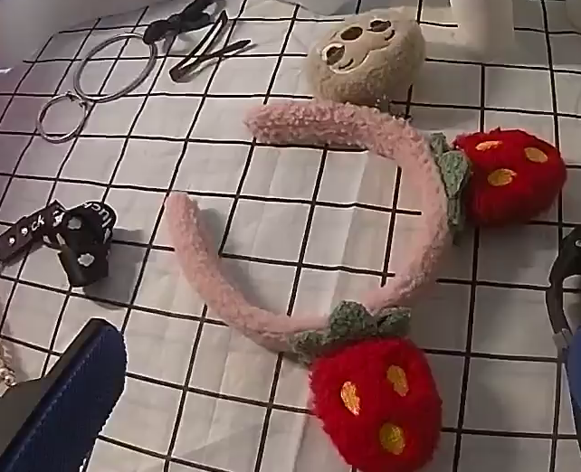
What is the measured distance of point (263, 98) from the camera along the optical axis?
36.4 cm

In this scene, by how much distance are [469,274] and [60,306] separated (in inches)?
9.45

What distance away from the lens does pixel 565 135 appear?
305 mm

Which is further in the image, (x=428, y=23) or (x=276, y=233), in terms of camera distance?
(x=428, y=23)

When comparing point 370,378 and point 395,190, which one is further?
point 395,190

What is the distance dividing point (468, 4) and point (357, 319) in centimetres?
20.0

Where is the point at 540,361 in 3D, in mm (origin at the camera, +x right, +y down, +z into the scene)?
(121, 64, 252)

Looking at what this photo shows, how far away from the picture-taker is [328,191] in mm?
321

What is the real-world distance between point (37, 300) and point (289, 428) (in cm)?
17.9

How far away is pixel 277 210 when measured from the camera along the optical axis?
1.058 feet

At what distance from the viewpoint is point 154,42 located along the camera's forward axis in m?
0.41

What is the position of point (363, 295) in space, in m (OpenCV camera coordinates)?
(0.037, 0.031, 0.288)

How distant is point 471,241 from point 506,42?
140mm

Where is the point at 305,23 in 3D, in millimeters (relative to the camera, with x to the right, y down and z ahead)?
(9, -157, 393)

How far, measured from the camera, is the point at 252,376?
281 mm

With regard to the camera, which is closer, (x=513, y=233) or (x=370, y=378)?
(x=370, y=378)

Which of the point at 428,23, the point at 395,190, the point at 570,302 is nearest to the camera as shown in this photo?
the point at 570,302

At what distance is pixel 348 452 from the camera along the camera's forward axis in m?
0.23

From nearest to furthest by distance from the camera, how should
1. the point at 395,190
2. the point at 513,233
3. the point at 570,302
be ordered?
the point at 570,302, the point at 513,233, the point at 395,190

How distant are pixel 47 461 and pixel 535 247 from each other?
0.26 metres

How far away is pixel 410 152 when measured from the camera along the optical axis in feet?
0.96

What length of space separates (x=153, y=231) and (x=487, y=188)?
19.5 centimetres

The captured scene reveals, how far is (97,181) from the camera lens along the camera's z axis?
0.36m
